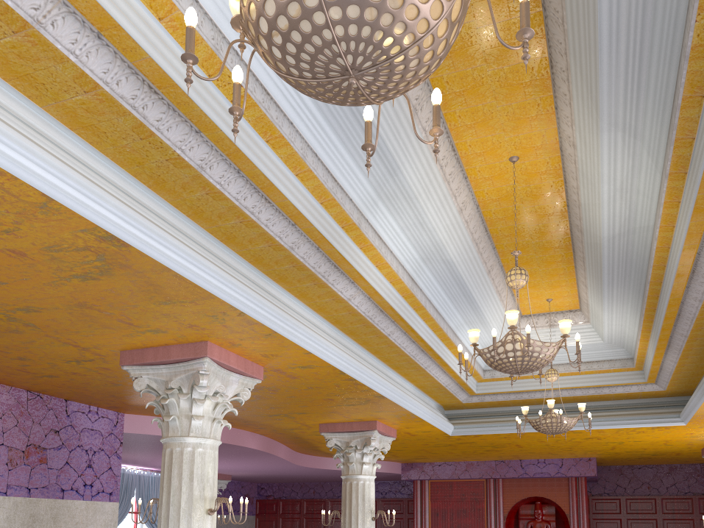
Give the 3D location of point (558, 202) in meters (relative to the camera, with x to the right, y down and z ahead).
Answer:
(2.20, -0.62, 7.10)

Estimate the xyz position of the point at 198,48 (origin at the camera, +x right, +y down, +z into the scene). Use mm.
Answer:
(-838, -1135, 3914)

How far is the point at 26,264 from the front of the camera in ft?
14.6

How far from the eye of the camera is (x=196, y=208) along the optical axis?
4.89 m

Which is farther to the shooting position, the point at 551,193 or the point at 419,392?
the point at 419,392

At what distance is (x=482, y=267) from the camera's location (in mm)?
8080

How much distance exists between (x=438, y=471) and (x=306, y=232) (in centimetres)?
1220

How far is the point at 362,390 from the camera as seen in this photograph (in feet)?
26.0

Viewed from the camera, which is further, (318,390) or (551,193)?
(318,390)

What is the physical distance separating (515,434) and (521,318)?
240 cm

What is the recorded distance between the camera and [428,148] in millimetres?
5861

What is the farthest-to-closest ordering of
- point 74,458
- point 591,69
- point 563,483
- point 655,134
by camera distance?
point 563,483 > point 74,458 > point 655,134 > point 591,69

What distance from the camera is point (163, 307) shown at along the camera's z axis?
204 inches

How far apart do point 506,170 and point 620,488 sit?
13.2 metres

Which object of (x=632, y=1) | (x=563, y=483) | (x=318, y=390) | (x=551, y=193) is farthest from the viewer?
(x=563, y=483)

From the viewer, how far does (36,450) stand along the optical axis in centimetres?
806

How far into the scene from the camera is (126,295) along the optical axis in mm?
4949

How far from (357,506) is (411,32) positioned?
905 centimetres

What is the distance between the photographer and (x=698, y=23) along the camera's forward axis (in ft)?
12.2

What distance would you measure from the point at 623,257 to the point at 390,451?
8410 millimetres

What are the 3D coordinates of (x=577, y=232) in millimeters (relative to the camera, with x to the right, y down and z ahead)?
(2541, -330, 7409)

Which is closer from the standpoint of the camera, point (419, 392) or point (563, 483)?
point (419, 392)

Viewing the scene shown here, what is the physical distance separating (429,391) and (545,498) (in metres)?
6.96
